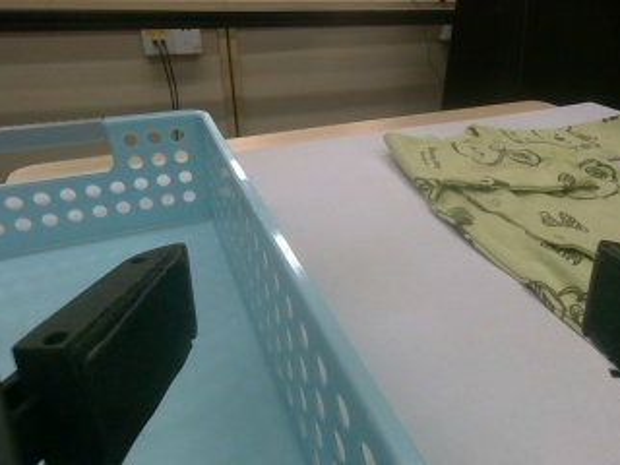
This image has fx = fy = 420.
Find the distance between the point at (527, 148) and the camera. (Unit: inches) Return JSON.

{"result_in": 16.9}

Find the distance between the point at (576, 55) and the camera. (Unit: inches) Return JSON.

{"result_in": 46.2}

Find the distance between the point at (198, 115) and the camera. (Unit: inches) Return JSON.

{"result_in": 11.6}

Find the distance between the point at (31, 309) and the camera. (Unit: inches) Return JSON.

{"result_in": 10.0}

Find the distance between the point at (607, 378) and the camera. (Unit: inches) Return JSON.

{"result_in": 7.9}

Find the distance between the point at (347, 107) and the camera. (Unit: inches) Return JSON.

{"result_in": 66.7}

